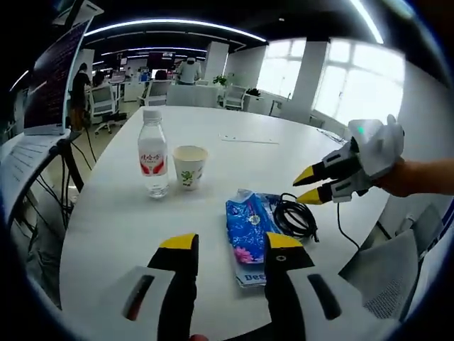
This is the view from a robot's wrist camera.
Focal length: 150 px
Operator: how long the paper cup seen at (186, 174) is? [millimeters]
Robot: 97 millimetres
